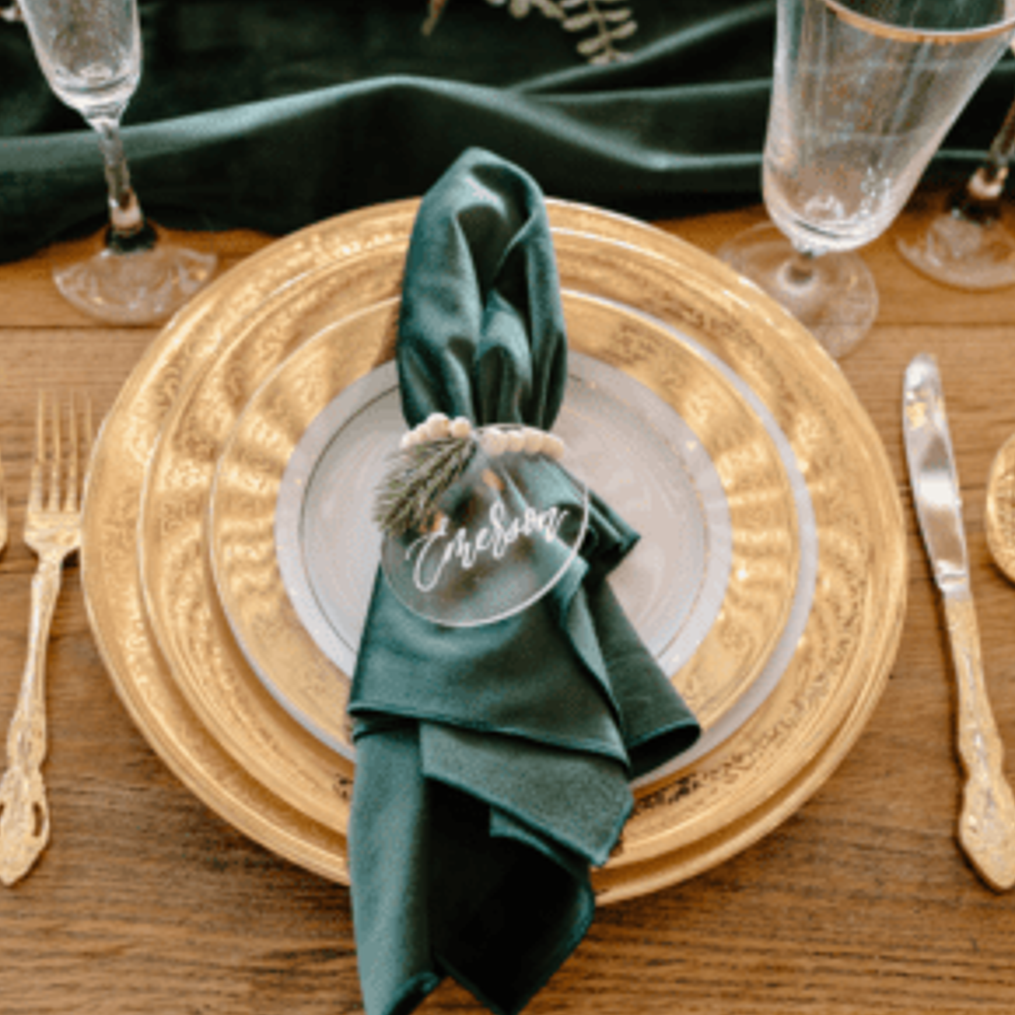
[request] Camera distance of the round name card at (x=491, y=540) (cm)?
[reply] About 49.2 cm
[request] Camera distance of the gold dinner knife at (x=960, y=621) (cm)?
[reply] About 54.3 cm
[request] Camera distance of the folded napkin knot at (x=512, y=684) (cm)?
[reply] About 46.3 cm
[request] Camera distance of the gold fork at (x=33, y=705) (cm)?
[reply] About 51.2 cm
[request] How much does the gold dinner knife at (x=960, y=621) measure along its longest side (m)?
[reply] About 0.218 m
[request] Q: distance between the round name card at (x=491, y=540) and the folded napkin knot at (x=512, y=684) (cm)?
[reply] About 6.0 cm
